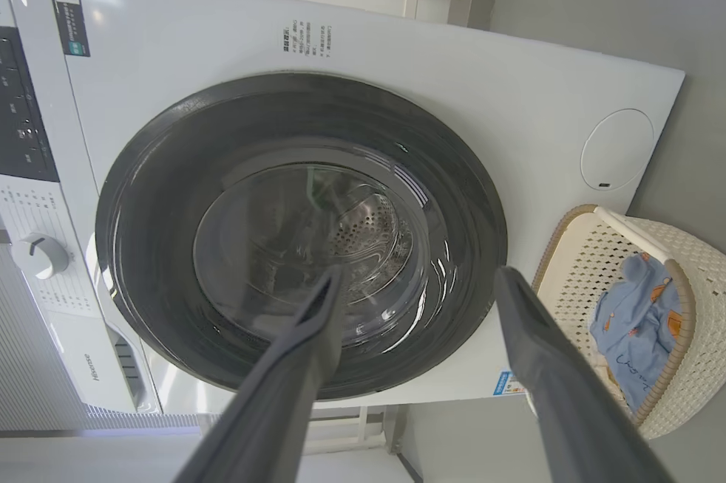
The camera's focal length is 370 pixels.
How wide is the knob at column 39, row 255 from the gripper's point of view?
Roughly 0.058m.
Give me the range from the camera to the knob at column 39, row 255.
Roughly 0.395m.
